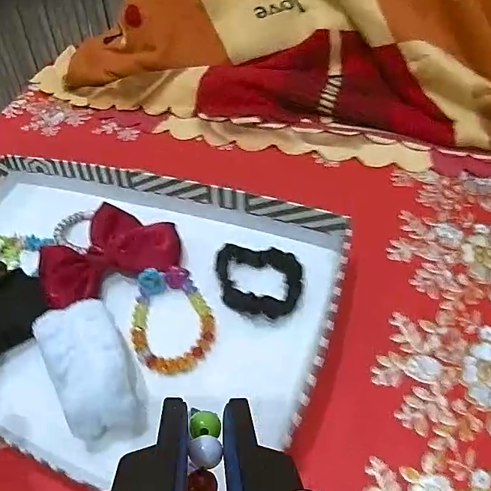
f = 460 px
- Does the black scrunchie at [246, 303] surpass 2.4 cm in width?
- Yep.
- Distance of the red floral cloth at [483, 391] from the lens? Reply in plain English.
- About 25.7 cm from the camera.
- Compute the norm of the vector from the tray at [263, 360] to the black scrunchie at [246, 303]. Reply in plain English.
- About 3.9 cm.
